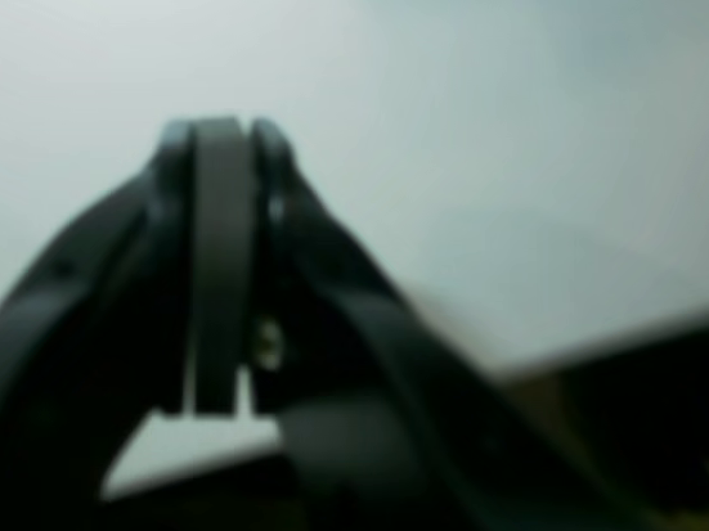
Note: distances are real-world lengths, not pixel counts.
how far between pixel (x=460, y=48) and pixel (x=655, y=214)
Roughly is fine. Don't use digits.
Five centimetres

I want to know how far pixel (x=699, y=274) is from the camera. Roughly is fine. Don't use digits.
Sixteen centimetres

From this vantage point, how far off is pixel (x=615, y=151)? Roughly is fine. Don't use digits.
Sixteen centimetres

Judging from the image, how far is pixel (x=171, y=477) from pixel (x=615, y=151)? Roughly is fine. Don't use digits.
Thirteen centimetres

